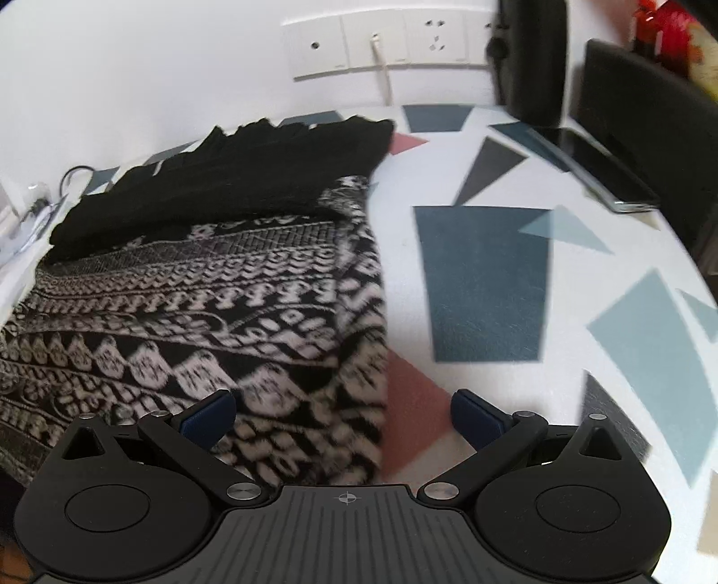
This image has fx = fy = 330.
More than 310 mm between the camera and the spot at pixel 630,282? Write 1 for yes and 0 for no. 0
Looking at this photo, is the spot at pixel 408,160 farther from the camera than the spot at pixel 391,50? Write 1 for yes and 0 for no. 0
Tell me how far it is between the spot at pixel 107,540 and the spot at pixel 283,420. approximately 123 mm
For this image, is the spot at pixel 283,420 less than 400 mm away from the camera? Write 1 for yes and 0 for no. 1
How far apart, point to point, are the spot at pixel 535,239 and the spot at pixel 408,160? approximately 153 mm
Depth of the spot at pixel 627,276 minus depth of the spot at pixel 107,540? approximately 147 mm
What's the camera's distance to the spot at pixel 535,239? approximately 215 mm
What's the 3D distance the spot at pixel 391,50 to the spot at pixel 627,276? approximately 407 mm
